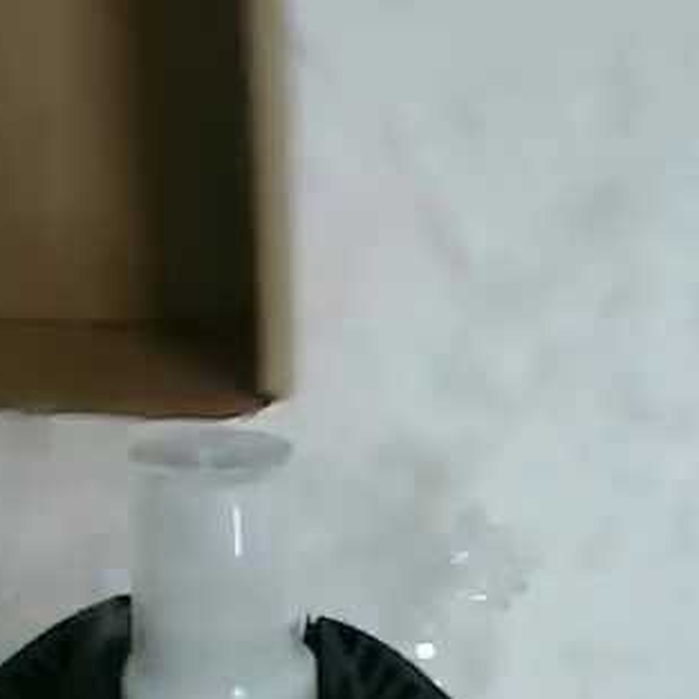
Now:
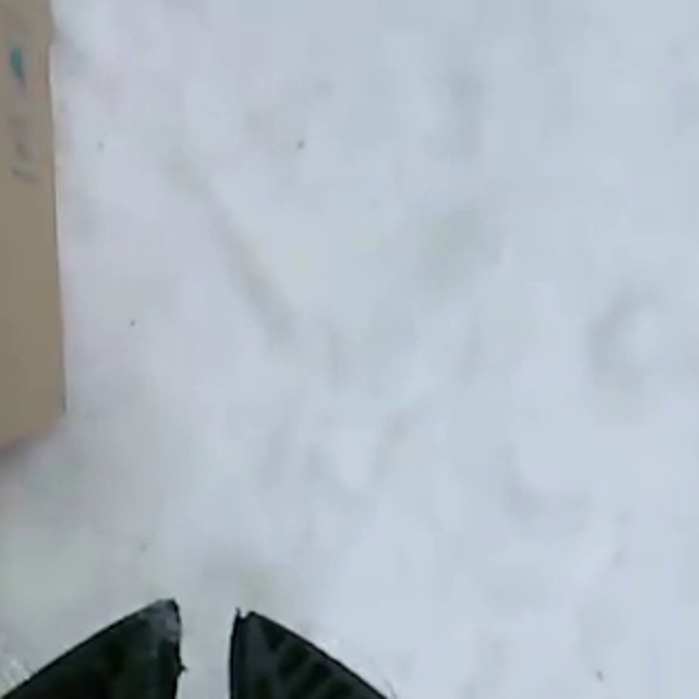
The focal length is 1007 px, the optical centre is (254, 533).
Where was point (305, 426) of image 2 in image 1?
[473, 346]
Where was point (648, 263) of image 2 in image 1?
out of view
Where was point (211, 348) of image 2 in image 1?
[405, 283]
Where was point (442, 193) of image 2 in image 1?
[600, 164]
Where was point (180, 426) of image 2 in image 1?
[375, 344]
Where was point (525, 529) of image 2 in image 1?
[637, 429]
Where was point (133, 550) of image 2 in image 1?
[332, 437]
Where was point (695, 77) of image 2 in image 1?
out of view
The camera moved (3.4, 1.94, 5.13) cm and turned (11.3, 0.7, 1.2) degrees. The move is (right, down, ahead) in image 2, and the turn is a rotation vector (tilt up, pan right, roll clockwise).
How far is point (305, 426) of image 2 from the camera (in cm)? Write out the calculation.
Match in image 1: (473, 346)
Lens distortion: small
Without the rotation = (473, 346) rotated by (-11.3, -0.7, -1.2) degrees = (455, 543)
Disparity in x = 455 - 305 = 150 px
Pixels from centre = 455 - 254 = 201 px
Depth = (focal length * move right - pixels from centre * move ahead) / disparity = (1007 * 3.4 - 201 * 5.13) / 150 = (3423.8 - 1031.13) / 150 = 2392.67 / 150 = 16.0 cm
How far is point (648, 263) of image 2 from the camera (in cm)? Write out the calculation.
Match in image 1: out of view, so can't triangulate
Depth by eye: about 15.5 cm
